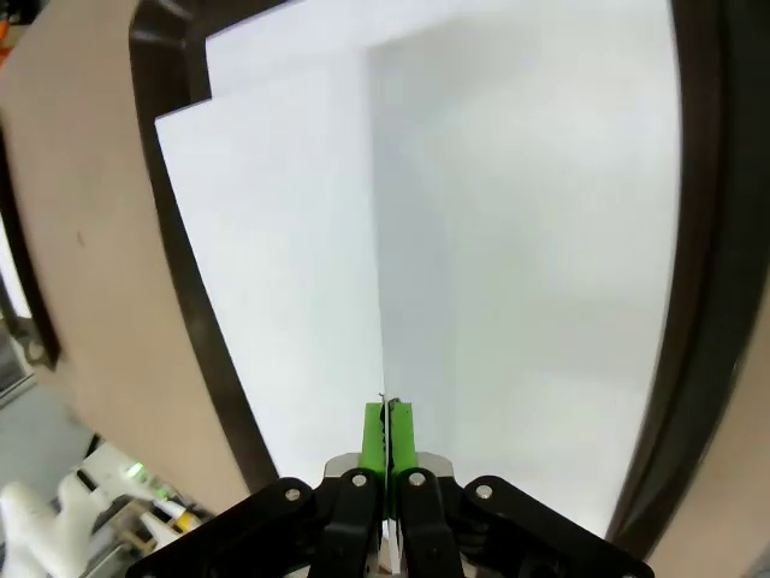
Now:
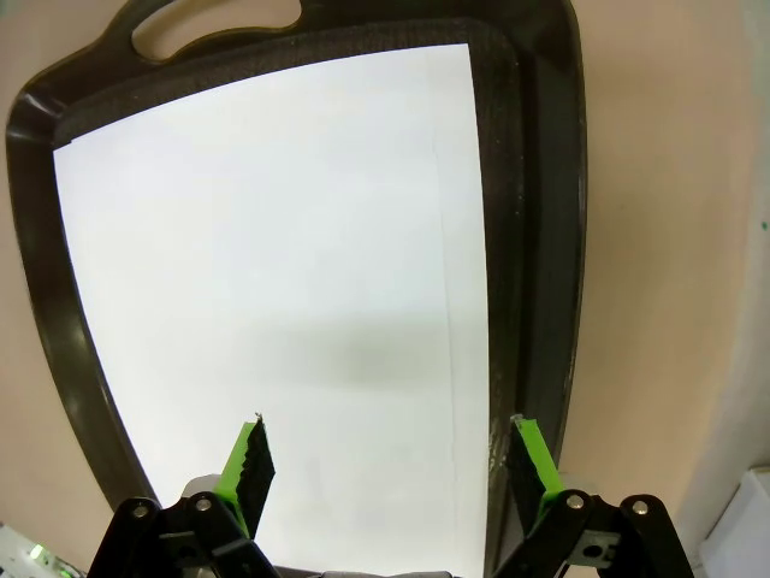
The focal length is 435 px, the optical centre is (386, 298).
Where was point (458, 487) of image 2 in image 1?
[607, 439]
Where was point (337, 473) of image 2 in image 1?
[479, 409]
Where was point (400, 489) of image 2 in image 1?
[543, 434]
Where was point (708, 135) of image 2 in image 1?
out of view
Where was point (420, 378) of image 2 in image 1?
[591, 310]
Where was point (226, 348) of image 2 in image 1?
[375, 260]
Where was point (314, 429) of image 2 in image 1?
[463, 357]
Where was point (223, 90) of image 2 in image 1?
out of view
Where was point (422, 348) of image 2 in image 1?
[598, 276]
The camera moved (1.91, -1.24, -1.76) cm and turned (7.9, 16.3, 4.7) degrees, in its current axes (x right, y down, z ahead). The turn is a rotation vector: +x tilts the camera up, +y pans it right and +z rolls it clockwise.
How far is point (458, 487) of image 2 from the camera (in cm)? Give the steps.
Same point in image 1: (607, 439)
Lens distortion: too large to triangulate
Depth ≈ 20.6 cm
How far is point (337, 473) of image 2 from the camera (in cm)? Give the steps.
Same point in image 1: (479, 409)
Lens distortion: too large to triangulate
Depth ≈ 21.7 cm
